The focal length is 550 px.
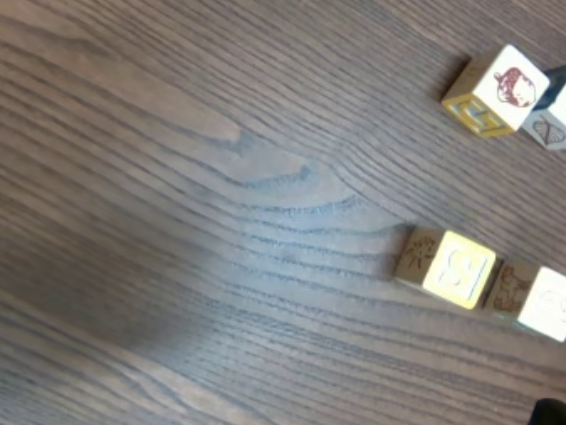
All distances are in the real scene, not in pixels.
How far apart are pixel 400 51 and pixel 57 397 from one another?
0.804ft

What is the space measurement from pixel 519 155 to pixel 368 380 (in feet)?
0.488

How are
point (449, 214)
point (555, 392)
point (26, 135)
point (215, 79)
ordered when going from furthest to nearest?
point (555, 392), point (449, 214), point (215, 79), point (26, 135)

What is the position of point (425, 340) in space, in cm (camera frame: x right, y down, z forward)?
(7.7, 7.0, 30.3)

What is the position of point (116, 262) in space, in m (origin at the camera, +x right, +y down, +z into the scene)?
(-0.080, 0.024, 0.256)

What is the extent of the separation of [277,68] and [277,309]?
0.122 meters

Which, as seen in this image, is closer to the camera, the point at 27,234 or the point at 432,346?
the point at 27,234

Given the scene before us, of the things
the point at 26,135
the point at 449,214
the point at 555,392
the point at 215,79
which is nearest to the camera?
the point at 26,135

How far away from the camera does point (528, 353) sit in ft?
1.053

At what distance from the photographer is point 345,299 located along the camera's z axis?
11.37 inches

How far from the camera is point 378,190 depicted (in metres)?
0.292

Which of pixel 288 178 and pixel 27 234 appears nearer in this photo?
pixel 27 234

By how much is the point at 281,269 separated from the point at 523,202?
0.468 ft

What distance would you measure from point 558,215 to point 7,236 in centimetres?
29.4

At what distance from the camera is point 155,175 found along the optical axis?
0.260 meters

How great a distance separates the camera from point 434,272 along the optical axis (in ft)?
0.876

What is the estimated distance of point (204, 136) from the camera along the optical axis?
266 millimetres

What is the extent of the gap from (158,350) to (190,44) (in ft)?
0.492

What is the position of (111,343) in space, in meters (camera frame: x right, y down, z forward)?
(-0.084, 0.064, 0.257)

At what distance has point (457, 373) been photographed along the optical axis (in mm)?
309

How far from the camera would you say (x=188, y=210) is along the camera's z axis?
0.265 m

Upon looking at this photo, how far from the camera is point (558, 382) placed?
0.327 m

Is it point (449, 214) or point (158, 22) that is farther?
point (449, 214)
